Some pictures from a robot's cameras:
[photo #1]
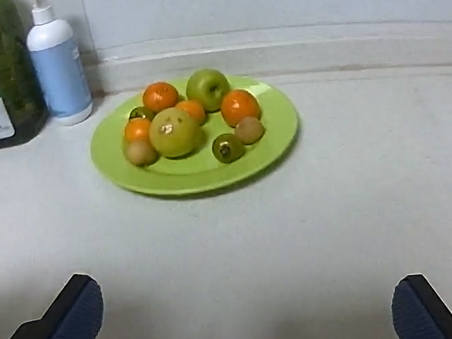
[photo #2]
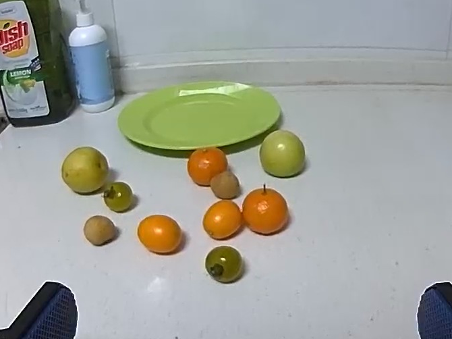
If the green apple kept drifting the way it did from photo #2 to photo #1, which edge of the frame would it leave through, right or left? Left.
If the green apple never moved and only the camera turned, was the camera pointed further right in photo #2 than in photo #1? No.
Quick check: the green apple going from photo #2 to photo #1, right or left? Left.
